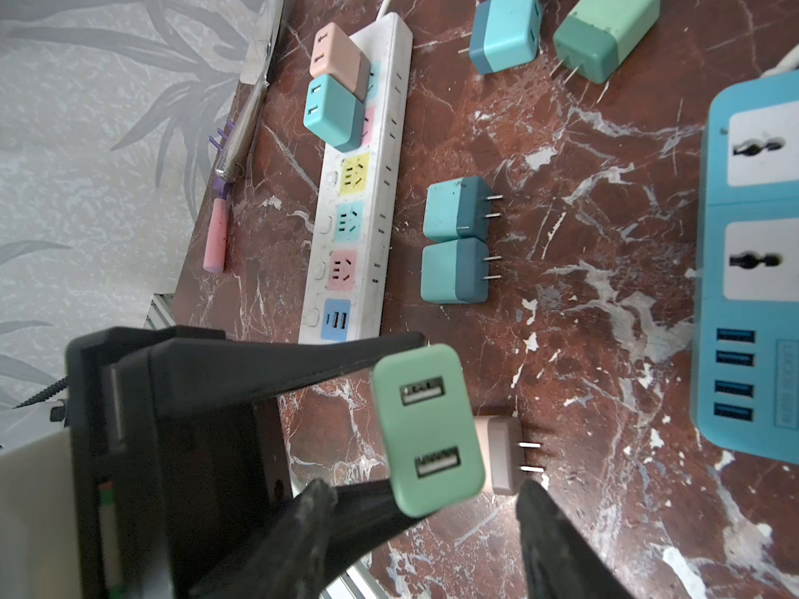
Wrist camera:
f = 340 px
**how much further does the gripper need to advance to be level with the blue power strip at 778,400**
4.7 centimeters in the pointing direction.

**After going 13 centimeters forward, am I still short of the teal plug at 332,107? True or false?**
True.

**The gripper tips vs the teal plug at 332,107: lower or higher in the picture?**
The gripper tips are lower in the picture.

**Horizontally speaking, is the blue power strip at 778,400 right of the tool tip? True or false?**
True.

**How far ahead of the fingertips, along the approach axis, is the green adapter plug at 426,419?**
0.7 centimeters or so.

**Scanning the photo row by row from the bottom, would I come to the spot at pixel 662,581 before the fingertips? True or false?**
True.

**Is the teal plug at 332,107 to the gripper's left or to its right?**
From what I can see, left.

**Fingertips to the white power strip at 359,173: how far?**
27.3 centimeters away.

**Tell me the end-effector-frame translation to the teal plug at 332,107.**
You'd move 7.6 centimeters left, 9.8 centimeters up and 26.0 centimeters forward.

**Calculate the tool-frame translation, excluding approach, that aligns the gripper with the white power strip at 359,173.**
You'd move 5.8 centimeters left and 4.8 centimeters up.

